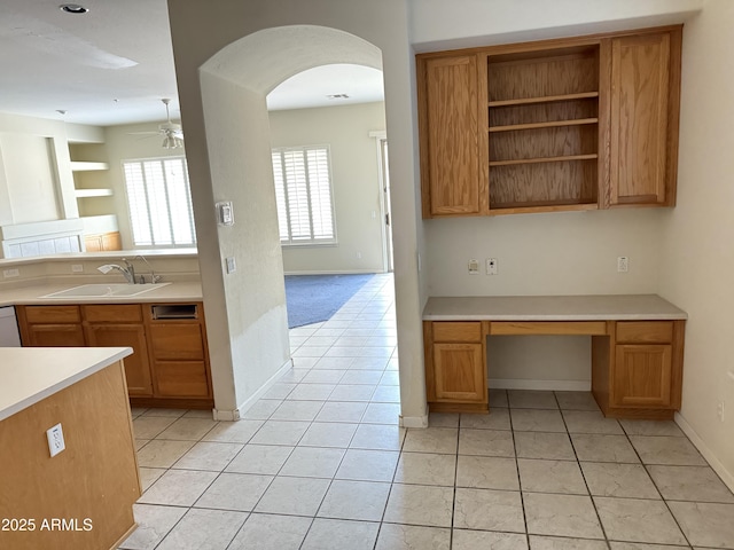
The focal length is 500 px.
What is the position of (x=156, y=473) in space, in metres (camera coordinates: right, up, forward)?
(-1.21, -1.14, 2.88)

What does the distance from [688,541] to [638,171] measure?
1994 millimetres

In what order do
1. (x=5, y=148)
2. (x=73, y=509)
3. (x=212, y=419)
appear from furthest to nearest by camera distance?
(x=5, y=148) > (x=212, y=419) > (x=73, y=509)

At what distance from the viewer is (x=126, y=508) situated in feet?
7.66

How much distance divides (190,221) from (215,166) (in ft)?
22.4

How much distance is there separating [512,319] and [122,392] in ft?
7.20

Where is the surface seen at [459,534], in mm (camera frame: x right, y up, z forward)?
(408, -1149, 2225)

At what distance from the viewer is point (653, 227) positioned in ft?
10.8

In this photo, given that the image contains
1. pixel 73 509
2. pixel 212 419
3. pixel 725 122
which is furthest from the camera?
pixel 212 419

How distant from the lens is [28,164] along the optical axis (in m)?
7.86

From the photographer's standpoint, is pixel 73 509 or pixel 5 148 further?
pixel 5 148

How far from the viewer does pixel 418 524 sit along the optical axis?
2.31 meters

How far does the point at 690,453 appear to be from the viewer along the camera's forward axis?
276 centimetres

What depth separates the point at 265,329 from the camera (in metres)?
4.02

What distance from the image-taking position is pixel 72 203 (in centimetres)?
859

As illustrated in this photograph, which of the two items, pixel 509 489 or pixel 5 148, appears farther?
pixel 5 148

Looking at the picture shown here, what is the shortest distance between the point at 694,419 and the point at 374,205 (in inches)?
251

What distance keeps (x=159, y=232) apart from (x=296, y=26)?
25.3ft

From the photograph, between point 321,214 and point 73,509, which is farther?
point 321,214

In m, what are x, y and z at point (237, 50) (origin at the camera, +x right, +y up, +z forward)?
(-0.81, 1.41, 3.15)

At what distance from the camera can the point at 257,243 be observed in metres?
3.92

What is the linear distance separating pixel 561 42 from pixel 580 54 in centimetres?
32

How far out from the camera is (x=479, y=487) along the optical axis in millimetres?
2568
